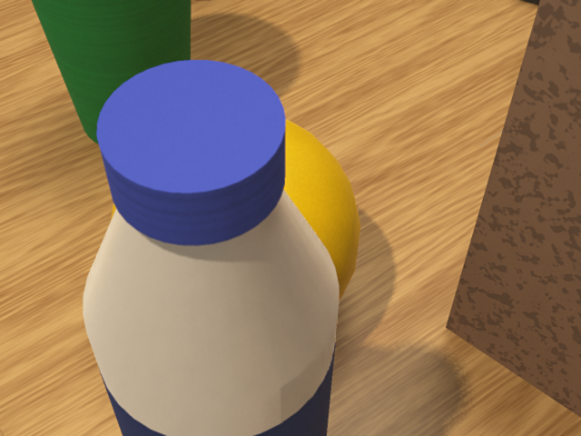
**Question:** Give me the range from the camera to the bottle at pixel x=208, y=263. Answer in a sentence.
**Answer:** Its depth is about 139 mm.

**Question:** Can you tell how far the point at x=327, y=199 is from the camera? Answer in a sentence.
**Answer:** The depth is 245 mm.

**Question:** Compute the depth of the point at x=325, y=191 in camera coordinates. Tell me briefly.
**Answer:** About 246 mm.

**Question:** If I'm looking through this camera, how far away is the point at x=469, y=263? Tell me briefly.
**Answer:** Estimated at 260 mm.

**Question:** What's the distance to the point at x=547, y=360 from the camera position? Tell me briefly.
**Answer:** About 264 mm from the camera.

